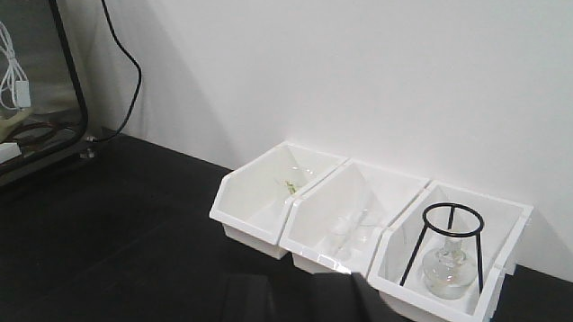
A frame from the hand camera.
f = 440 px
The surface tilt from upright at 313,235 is 8 deg.
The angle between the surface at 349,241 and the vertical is 86 deg.
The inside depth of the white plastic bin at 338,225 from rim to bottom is 104 millimetres.
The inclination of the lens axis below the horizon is 27 deg.
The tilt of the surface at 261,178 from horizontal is 82 deg.
